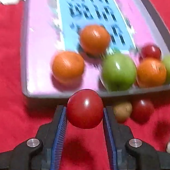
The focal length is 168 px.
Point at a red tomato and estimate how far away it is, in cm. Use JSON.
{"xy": [85, 112], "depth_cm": 11.1}
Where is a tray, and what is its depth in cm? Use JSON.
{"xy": [46, 98], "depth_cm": 15.5}
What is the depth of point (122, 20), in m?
0.29
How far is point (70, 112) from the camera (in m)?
0.11
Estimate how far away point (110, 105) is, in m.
0.19
